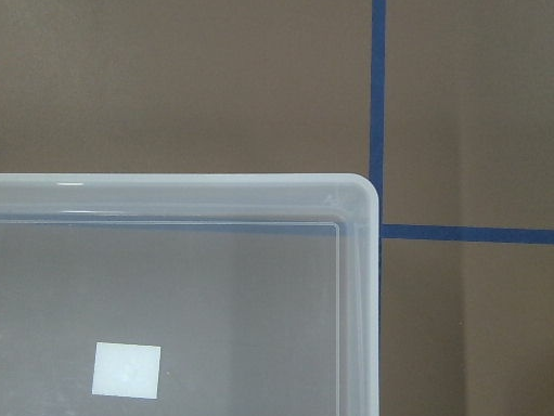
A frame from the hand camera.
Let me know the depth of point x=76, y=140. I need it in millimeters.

About 380 mm.

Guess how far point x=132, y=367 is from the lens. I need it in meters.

0.355 m from the camera.

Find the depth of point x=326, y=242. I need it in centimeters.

It's about 35.5 cm away.

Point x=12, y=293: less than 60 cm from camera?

yep

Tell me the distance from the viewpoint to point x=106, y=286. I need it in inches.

Around 14.4 in.

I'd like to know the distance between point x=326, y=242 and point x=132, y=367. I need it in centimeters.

About 16.1 cm.

